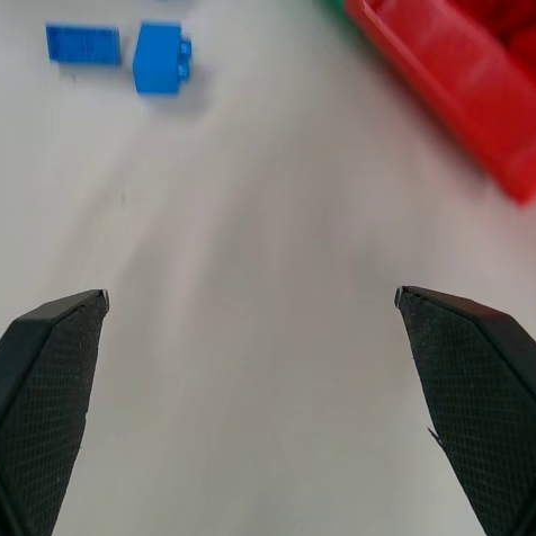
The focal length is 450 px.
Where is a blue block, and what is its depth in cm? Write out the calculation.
Pixel: (163, 55)
Endpoints: (160, 92), (163, 24)
Span in pixels = √((163 - 160)² + (92 - 24)²) = 68 px
Real span ≈ 3.2 cm
Distance = focal length · real span / span in pixels = 450 · 3.2 / 68 = 21.2 cm
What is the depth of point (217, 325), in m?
0.155
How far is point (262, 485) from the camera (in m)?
0.120
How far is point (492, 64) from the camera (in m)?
0.159
